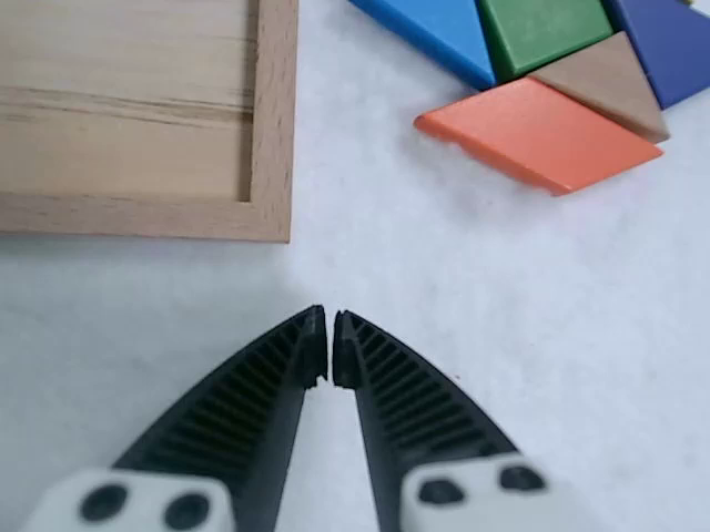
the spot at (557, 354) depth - 140 mm
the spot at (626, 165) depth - 130 mm
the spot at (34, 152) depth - 114 mm
